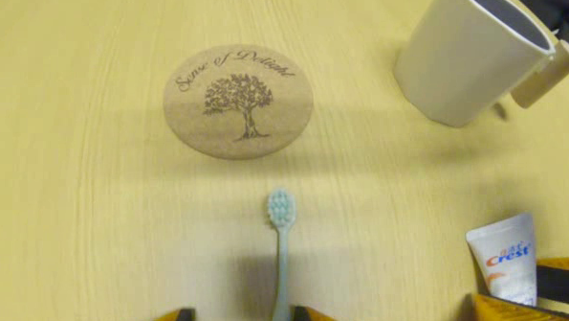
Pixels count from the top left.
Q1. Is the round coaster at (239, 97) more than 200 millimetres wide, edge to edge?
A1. no

